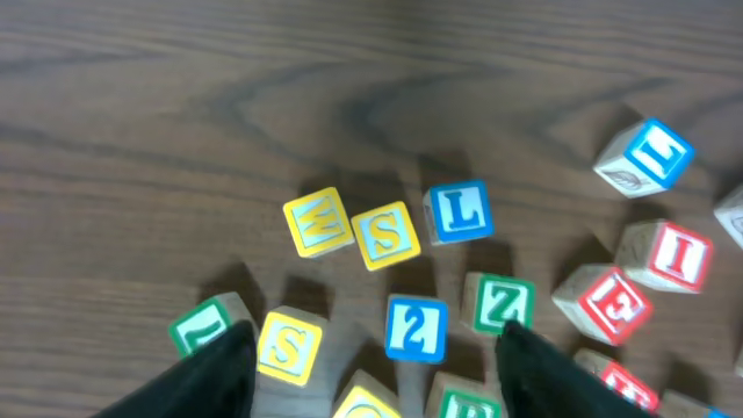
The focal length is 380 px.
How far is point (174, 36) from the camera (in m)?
0.248
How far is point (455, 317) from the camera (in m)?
0.222
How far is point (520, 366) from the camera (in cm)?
7.6
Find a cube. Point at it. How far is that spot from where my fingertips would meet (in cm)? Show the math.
Where the fingertips would meet: pixel (370, 342), depth: about 9.5 cm
Cube: pixel (646, 158), depth: about 20.6 cm
Ahead = object depth - fingertip depth = 20.6 - 9.5 = 11.1 cm
Right of the fingertips: about 15.1 cm
Down from the fingertips: about -6.2 cm
Straight-line distance = sqrt(ahead^2 + right^2 + down^2) = sqrt(11.1^2 + 15.1^2 + (-6.2)^2) = 19.7 cm
